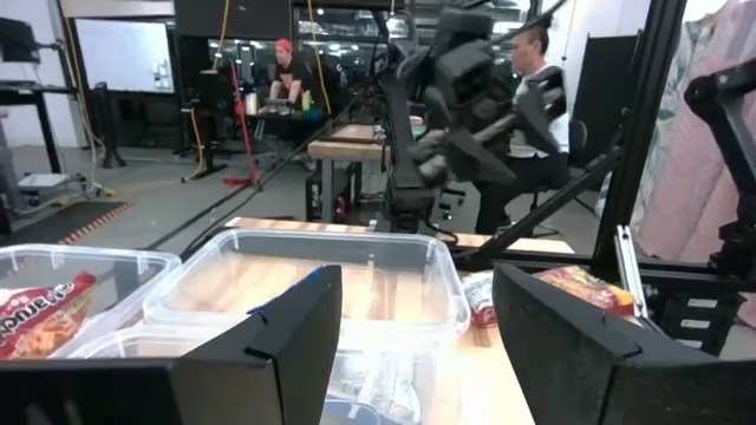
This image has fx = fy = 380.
Q1. The red Maruchan packet at x=43, y=312: how far above or below the gripper axis, as the wrist camera sees it (mm)? A rough figure will do. Tell me briefly.
A1. Move 102 mm down.

Q2. How much does the wrist need to advance for the fingertips to be even with the red Maruchan packet at x=43, y=312 (mm)? A rough figure will do. Tell me briefly.
A2. Close to 133 mm.

Q3. left or right of the jaws: the red Maruchan packet at x=43, y=312
Tell me briefly.
A3. Left, as far as I can tell.

